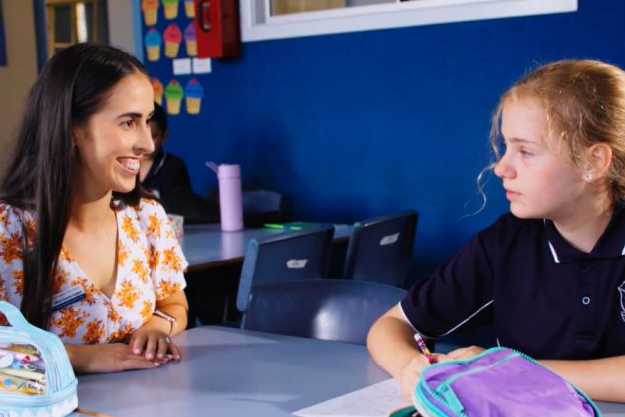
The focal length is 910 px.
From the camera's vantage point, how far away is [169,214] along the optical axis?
390cm

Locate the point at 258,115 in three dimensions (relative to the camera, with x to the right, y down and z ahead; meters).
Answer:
(-0.27, -0.46, 4.53)

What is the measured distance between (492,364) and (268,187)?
3.39 m

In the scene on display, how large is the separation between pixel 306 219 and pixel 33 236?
2.63 meters

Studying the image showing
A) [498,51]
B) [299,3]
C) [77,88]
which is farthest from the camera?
[299,3]

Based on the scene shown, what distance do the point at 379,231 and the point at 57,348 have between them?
2035 millimetres

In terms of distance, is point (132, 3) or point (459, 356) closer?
point (459, 356)

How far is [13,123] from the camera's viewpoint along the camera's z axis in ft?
19.5

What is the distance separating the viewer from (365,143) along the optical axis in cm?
415

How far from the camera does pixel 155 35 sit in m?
4.87

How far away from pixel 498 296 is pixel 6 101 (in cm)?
476

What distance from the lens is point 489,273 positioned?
187 centimetres

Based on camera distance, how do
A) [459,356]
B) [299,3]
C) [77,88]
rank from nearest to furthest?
[459,356] < [77,88] < [299,3]

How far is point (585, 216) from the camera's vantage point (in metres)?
1.74

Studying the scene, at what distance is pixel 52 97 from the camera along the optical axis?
1.88 metres

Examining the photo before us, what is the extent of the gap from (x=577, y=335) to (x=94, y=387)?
0.91 meters

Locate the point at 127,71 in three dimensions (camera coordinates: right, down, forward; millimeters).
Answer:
(-395, -292, 1959)

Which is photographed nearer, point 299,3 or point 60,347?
point 60,347

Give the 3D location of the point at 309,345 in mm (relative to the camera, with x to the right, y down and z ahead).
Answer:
(-6, 289, 1927)

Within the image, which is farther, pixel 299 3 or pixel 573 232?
pixel 299 3

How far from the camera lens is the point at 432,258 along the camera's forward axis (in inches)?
159

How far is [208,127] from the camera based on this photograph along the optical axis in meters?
4.73

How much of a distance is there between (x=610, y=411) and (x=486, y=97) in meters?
2.43
